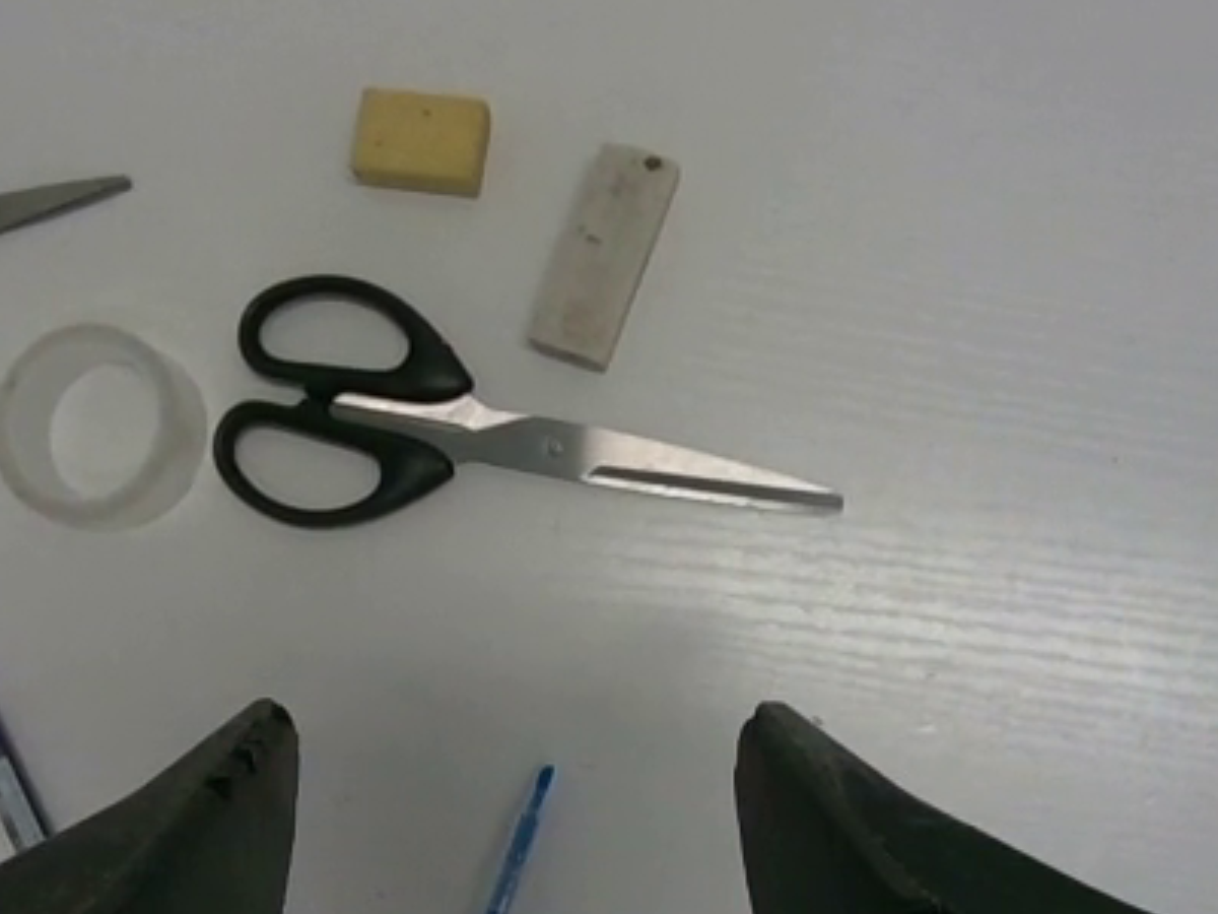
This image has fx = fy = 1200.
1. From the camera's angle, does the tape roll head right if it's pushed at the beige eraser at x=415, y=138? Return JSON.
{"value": "yes"}
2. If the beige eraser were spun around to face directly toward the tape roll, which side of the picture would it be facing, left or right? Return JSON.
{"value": "left"}
